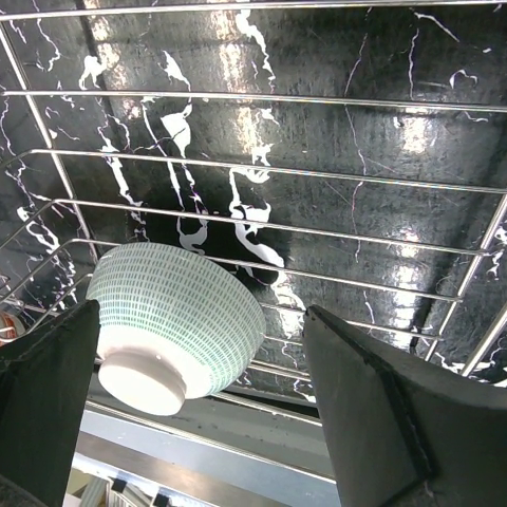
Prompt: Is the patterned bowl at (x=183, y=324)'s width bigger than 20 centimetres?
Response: no

